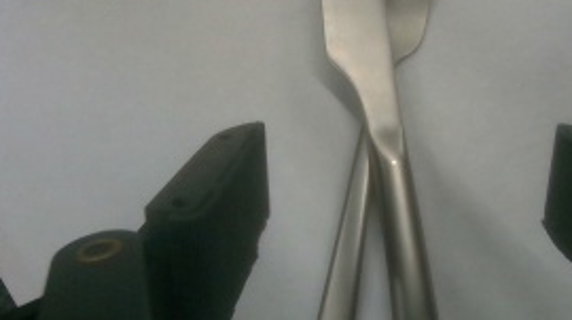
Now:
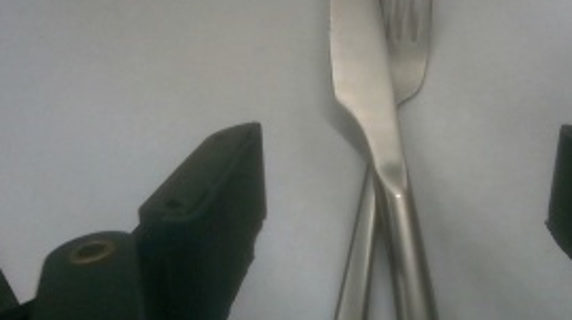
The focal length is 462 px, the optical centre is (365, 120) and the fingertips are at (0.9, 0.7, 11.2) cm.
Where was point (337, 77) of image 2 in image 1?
[330, 31]
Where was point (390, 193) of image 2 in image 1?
[386, 160]
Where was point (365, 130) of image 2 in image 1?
[359, 90]
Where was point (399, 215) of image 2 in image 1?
[395, 184]
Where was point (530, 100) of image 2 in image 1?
[537, 61]
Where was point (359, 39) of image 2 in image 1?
out of view
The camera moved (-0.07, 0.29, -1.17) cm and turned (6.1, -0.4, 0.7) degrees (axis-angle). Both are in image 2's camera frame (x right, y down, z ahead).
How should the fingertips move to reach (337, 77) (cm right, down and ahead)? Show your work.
Same point in image 1: (330, 31)
Lens distortion: small
With the camera's turn undone = (330, 31) rotated by (-6.1, 0.4, -0.7) degrees = (333, 82)
Parallax in y = 82 − 77 = 5 px, too small to triangulate
Depth by eye ≈ 15.6 cm
Right of the camera = (x − centre x) × depth ÷ focal length = (337 − 365) × 15.6 ÷ 462 = -0.9 cm
Down from the camera = (y − centre y) × depth ÷ focal length = (77 − 120) × 15.6 ÷ 462 = -1.5 cm
From the fingertips = (right, down, depth) − fingertips = (-0.9, -1.5, 15.6) − (0.9, 0.7, 11.2) = (-1.8, -2.2, 4.4) cm
Would the fingertips close on that exact spot? no
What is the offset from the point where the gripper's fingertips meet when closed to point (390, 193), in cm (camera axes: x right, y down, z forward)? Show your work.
Same point in image 1: (386, 160)
Lens distortion: small
With the camera's turn undone = (386, 160) rotated by (-6.1, 0.4, -0.7) degrees = (390, 210)
Parallax in y = 210 − 193 = 17 px
Pixels from centre = 210 − 120 = 90 px
Depth = (focal length × move down − pixels from centre × move ahead) ÷ parallax = (462 × 0.29 − 90 × (-1.17)) ÷ 17 = (133.98 − (-105.3)) ÷ 17 = 239.28 ÷ 17 = 14.1 cm
Right of the camera = (x − centre x) × depth ÷ focal length = (390 − 365) × 14.1 ÷ 462 = 0.8 cm
Down from the camera = (y − centre y) × depth ÷ focal length = (193 − 120) × 14.1 ÷ 462 = 2.2 cm
From the fingertips = (right, down, depth) − fingertips = (0.8, 2.2, 14.1) − (0.9, 0.7, 11.2) = (-0.1, 1.5, 2.9) cm
Would the fingertips close on that exact spot? no
